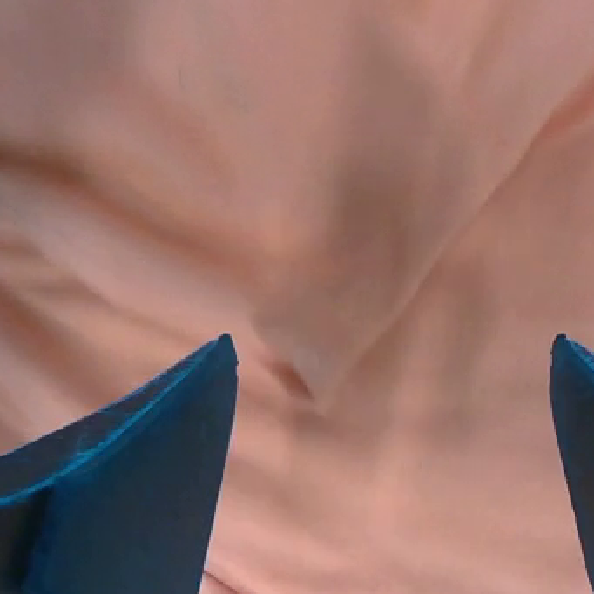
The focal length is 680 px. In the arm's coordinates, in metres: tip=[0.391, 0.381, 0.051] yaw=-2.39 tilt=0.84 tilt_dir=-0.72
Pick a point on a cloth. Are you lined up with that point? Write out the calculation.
Cloth: at (391, 114)
Where the gripper would land if lowered vertically: (405, 336)
Gap right in the picture ≈ -0.003 m
Gap up in the picture ≈ 0.058 m
Picture right, in the arm's axes = (cos(yaw), sin(yaw)) = (cos(-2.39), sin(-2.39)) = (-0.731, -0.683)
Picture up, in the arm's axes = (-sin(yaw), cos(yaw)) = (0.683, -0.731)
Move = gap right × picture right + gap up × picture up = -0.003 × (-0.731, -0.683) + 0.058 × (0.683, -0.731) = (0.042, -0.040) m
Goal = tip + move = (0.391, 0.381) + (0.042, -0.040) = (0.433, 0.341) m
Length of the move = √(0.042² + (-0.040)²) = 0.058 m
Lined up (within 0.02 m)? 0.058 ≥ 0.02, so no
